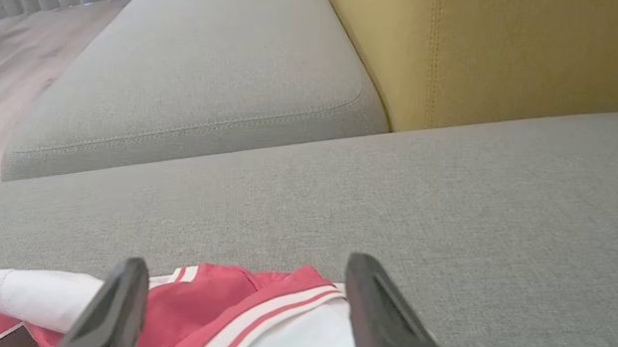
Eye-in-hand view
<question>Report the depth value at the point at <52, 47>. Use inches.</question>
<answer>About 102 in</answer>
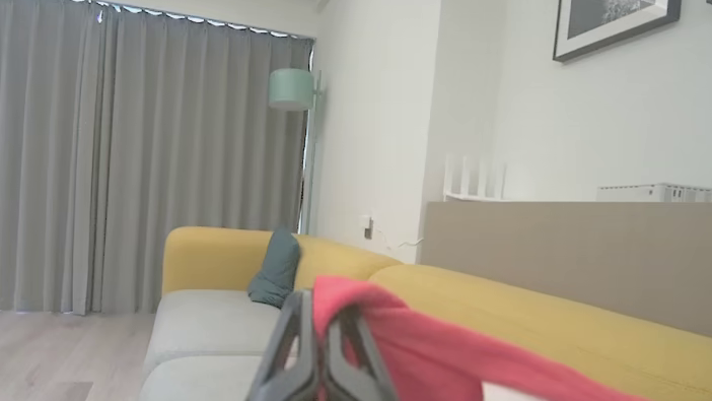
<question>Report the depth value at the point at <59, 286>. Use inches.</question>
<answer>About 126 in</answer>
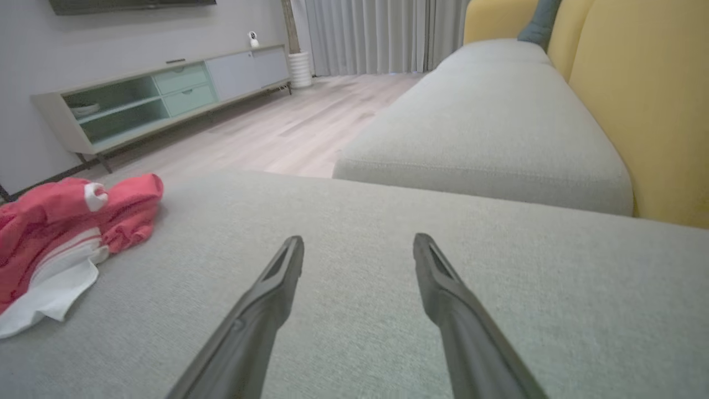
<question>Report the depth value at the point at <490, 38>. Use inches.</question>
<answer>About 86 in</answer>
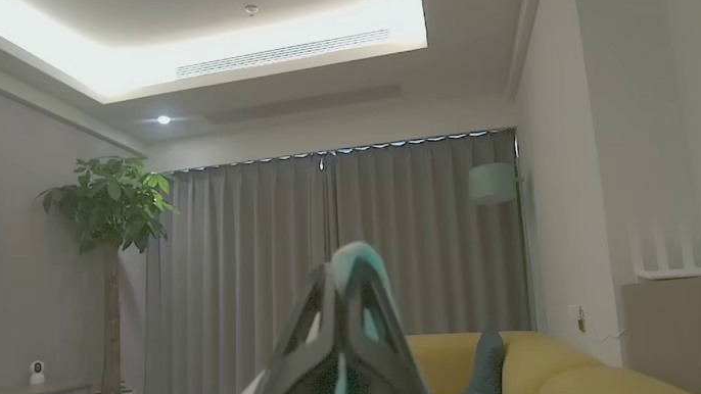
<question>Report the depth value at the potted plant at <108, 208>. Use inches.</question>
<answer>About 132 in</answer>
